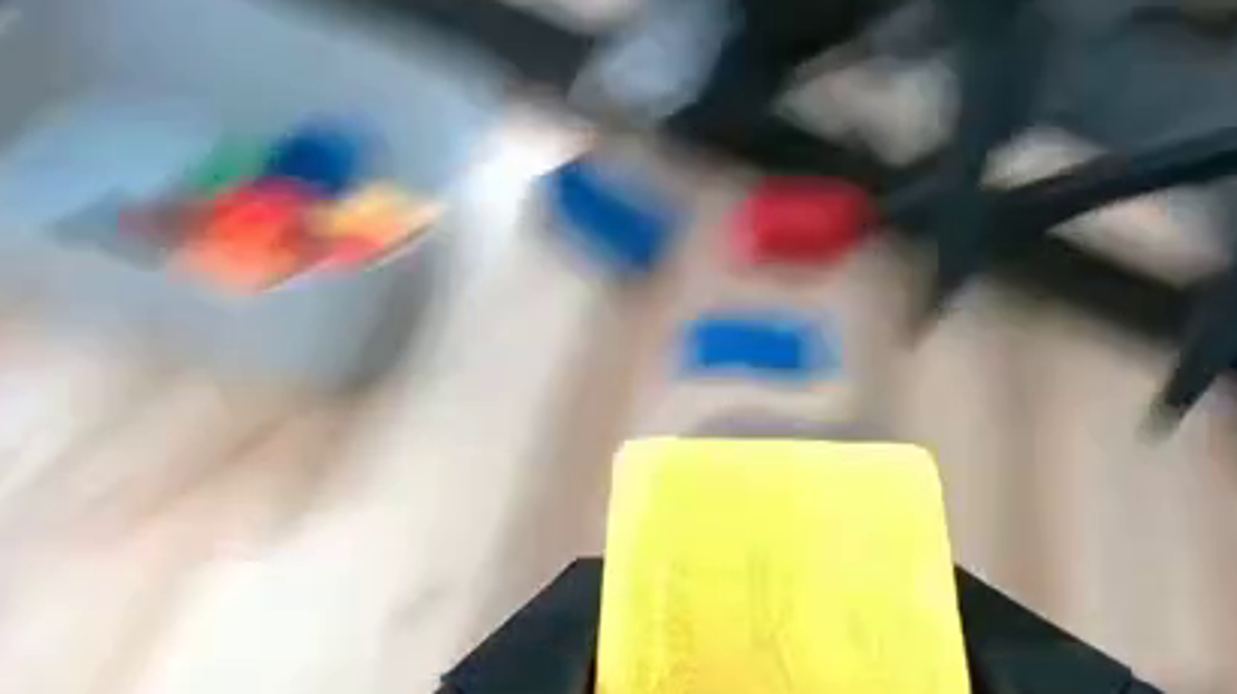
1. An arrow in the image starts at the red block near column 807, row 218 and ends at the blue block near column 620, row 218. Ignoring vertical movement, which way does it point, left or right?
left
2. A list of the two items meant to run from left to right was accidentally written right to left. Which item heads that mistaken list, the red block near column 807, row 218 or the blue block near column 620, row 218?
the red block
